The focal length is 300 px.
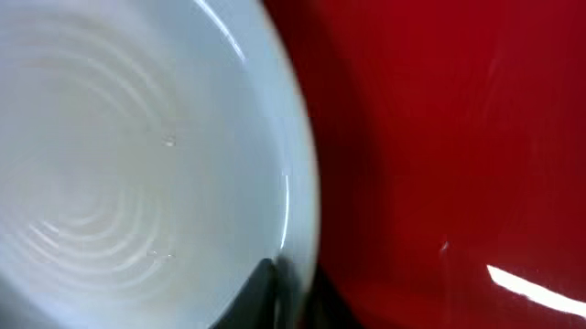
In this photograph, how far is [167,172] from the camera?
0.352 ft

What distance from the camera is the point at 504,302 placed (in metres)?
0.09

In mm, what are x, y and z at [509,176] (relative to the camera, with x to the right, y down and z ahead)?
(58, 4, 78)

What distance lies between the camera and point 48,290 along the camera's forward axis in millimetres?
131

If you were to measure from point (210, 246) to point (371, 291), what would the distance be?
0.199 feet

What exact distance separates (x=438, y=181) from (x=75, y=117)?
12.9 centimetres

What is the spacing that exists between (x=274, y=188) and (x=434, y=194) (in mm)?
49

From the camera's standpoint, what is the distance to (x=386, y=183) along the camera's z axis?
92 millimetres

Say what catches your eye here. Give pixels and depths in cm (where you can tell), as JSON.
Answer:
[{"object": "plate", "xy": [120, 164], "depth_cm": 11.1}, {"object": "tray", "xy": [439, 137]}]

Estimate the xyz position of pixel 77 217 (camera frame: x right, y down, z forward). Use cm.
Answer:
(-8.8, 2.2, 12.1)

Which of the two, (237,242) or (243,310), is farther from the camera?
(237,242)

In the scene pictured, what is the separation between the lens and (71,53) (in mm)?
107

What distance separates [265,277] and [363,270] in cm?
4.3

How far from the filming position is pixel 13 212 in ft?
0.42

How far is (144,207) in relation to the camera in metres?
0.11

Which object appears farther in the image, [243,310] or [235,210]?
[235,210]

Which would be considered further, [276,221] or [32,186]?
[32,186]

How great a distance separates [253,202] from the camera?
0.10 meters
